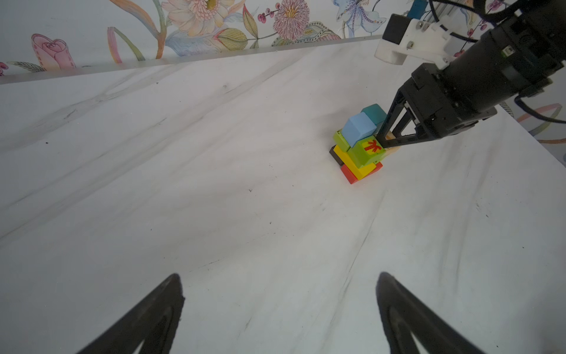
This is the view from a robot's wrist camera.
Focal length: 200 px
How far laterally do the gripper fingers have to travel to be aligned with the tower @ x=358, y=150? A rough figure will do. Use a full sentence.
With respect to the gripper tips, the lateral displacement of the tower @ x=358, y=150 is 11 centimeters to the right.
